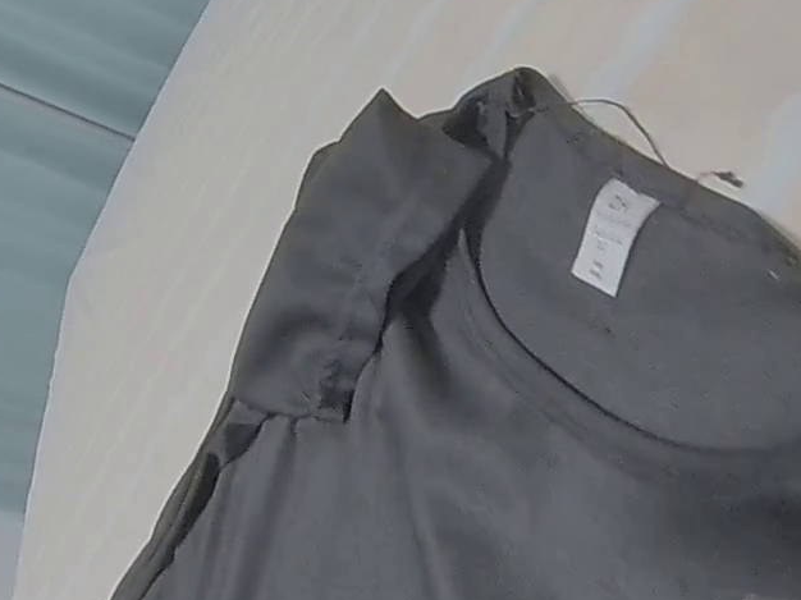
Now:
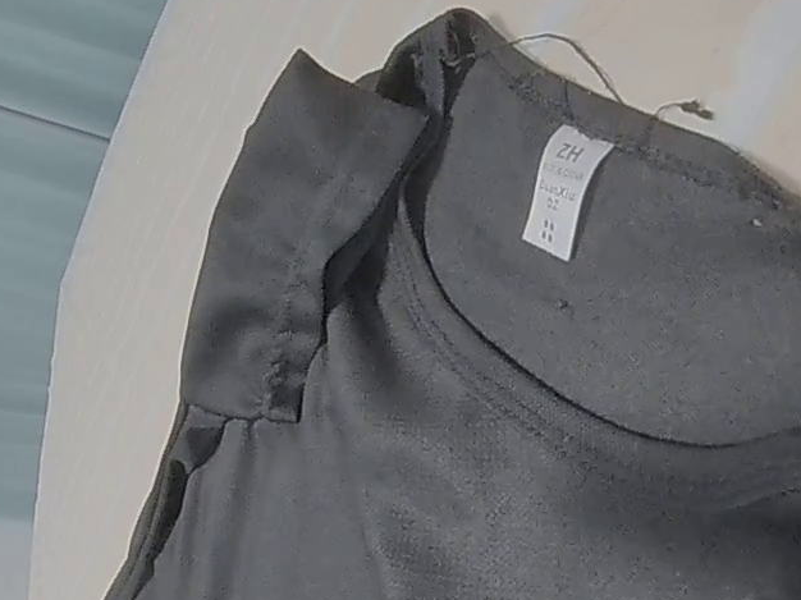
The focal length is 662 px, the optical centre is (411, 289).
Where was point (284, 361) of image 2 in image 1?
[338, 365]
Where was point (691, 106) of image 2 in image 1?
[725, 175]
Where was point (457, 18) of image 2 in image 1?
[522, 76]
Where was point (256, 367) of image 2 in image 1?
[310, 369]
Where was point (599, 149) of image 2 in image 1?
[646, 203]
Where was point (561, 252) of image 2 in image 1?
[607, 288]
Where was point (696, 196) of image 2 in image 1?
[725, 250]
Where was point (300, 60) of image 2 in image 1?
[381, 99]
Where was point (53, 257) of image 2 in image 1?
[62, 251]
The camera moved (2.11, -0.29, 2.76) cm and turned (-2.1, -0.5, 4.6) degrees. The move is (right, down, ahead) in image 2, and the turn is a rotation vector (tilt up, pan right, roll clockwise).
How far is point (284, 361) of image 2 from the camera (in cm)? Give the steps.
Same point in image 1: (338, 365)
Lens distortion: small
Without the rotation = (338, 365) rotated by (2.1, 0.5, -4.6) degrees = (349, 346)
Parallax in x = 349 - 284 = 65 px
Pixels from centre = 349 - 411 = -62 px
Depth = (focal length · move right - pixels from centre · move ahead) / parallax = (662 · 2.11 - (-62) · 2.76) / 65 = (1396.82 - (-171.12)) / 65 = 1567.94 / 65 = 24.1 cm
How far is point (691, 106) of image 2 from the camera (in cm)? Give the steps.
Same point in image 1: (725, 175)
Lens distortion: too large to triangulate
Depth ≈ 13.8 cm
